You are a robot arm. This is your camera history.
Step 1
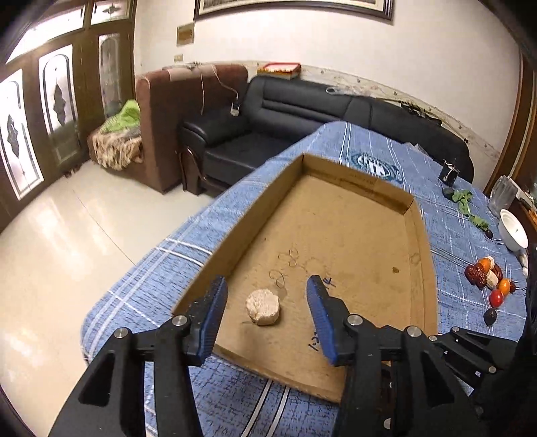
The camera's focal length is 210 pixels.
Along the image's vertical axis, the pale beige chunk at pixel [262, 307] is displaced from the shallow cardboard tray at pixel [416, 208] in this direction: down.
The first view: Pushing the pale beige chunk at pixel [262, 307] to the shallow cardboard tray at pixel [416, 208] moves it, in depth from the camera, farther
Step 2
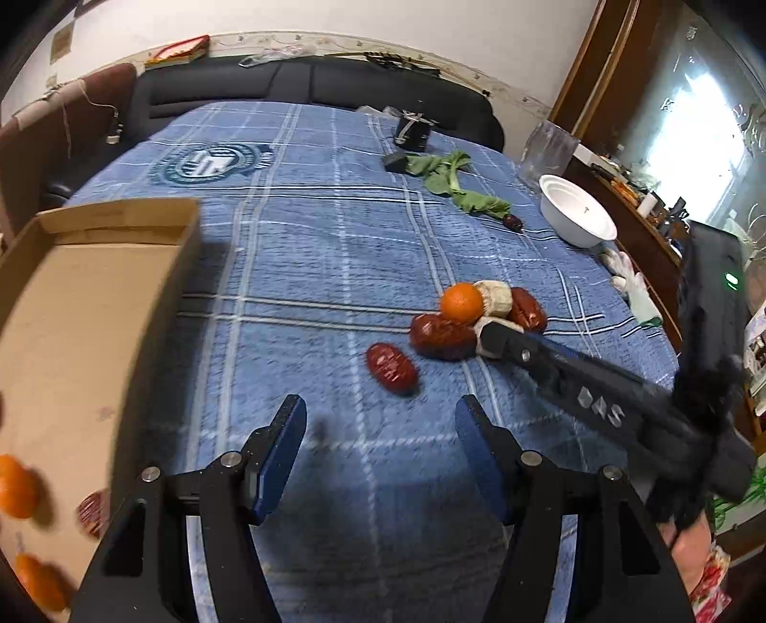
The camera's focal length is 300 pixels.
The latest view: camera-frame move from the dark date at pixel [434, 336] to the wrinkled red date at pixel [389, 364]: 0.03 m left, 0.01 m down and 0.02 m back
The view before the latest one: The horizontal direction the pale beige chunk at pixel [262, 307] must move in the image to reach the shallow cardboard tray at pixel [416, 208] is right.
